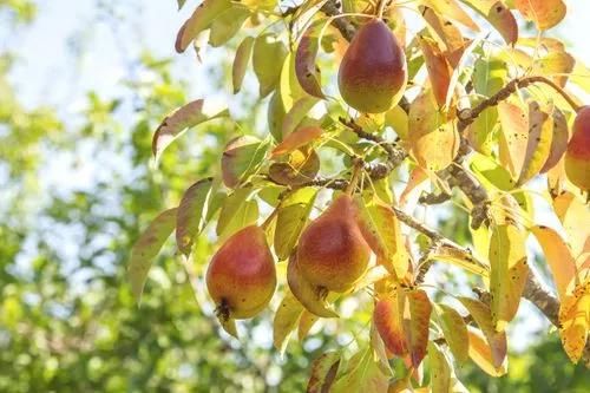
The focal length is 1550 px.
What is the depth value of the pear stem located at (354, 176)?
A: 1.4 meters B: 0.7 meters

A

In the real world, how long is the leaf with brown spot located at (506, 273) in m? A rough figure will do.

0.1 meters

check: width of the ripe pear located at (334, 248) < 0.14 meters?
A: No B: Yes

B

